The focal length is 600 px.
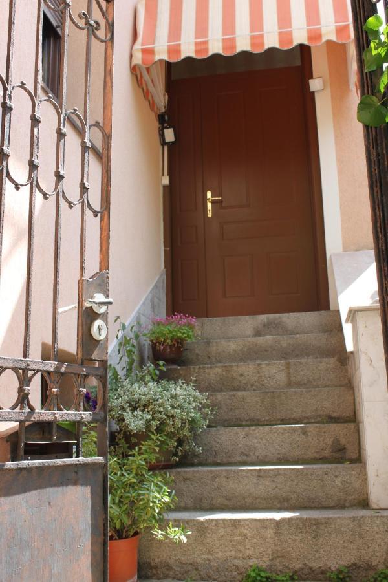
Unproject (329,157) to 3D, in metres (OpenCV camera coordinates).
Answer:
(1.16, -1.14, 5.11)

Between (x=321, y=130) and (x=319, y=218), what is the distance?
0.75 metres

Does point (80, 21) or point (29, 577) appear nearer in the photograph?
point (29, 577)

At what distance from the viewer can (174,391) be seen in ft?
10.4

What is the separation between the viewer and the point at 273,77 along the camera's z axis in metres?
5.72

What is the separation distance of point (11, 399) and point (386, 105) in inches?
65.6

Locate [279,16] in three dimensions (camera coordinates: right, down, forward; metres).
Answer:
(0.62, -2.00, 4.36)

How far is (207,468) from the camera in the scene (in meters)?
3.03

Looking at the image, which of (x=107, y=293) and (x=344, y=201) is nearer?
(x=107, y=293)

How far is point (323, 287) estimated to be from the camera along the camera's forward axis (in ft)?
16.7

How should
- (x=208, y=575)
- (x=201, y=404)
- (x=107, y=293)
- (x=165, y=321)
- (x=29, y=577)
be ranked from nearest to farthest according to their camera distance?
(x=29, y=577) → (x=107, y=293) → (x=208, y=575) → (x=201, y=404) → (x=165, y=321)

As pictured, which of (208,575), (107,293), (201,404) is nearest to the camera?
(107,293)

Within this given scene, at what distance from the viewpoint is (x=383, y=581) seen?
2.46 meters

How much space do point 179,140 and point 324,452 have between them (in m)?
3.54

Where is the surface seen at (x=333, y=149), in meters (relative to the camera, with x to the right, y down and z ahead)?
(1.19, -1.21, 5.12)

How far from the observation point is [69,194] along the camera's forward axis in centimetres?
323

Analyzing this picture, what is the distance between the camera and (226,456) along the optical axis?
3.25 m

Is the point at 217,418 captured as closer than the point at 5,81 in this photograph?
No

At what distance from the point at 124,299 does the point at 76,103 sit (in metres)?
1.30

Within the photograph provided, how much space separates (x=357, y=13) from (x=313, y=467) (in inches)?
81.4

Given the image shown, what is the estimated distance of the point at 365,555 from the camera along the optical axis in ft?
8.40

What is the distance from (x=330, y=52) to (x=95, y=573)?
15.8 feet

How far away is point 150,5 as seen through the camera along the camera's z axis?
15.4ft
